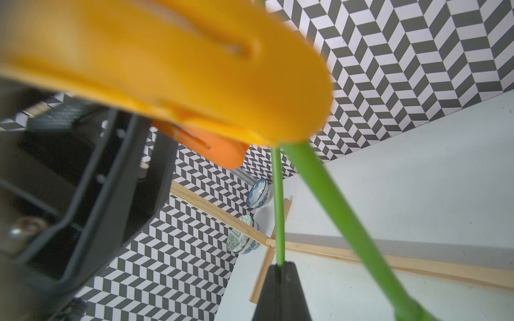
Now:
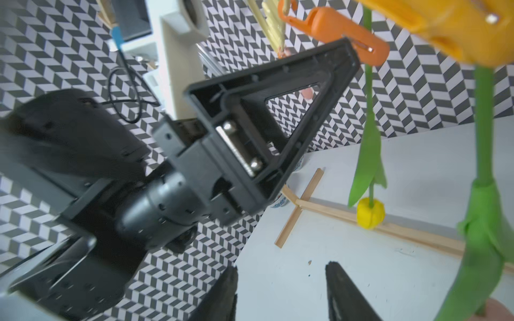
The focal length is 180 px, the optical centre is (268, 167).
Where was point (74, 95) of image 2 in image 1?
moved
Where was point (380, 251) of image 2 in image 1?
[362, 289]
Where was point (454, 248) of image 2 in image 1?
[435, 274]
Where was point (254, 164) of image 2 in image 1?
moved
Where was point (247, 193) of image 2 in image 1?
moved
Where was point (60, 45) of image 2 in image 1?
out of view
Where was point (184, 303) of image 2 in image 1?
out of view
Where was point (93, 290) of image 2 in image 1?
out of view
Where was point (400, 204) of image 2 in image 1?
[369, 226]
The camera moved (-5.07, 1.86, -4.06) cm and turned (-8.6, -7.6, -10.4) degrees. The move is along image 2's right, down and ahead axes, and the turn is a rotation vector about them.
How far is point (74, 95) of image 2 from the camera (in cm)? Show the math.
In image 1: it moved, so can't triangulate
Depth by eye ≈ 12.7 cm
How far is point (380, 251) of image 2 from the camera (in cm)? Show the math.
In image 1: (362, 289)
Lens distortion: small, but non-square pixels can throw off triangulation
Depth by eye ≈ 32.6 cm
